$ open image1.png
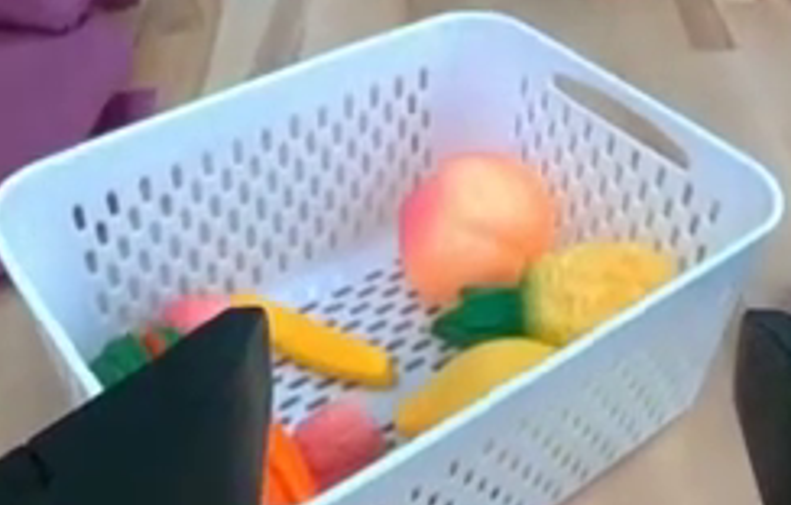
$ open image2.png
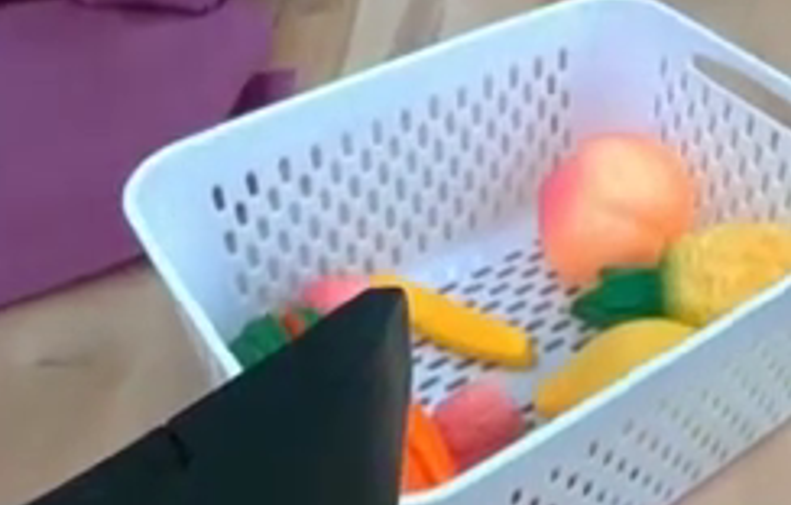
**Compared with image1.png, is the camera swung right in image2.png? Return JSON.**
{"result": "no"}

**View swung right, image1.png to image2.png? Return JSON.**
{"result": "no"}

